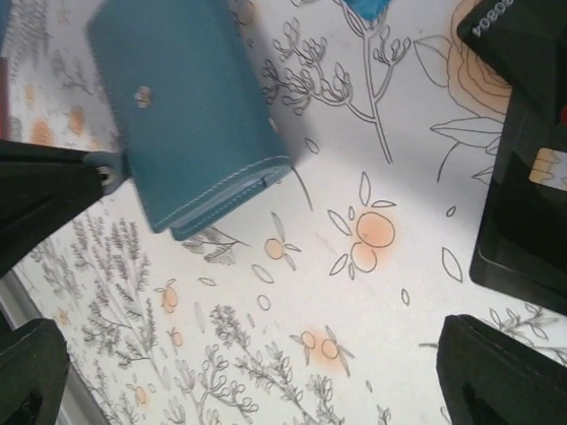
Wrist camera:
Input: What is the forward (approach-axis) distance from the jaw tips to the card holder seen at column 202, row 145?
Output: about 2.8in
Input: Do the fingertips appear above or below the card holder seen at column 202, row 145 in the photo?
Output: below
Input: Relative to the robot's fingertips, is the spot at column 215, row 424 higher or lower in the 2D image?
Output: lower
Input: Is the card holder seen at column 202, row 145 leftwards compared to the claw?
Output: yes
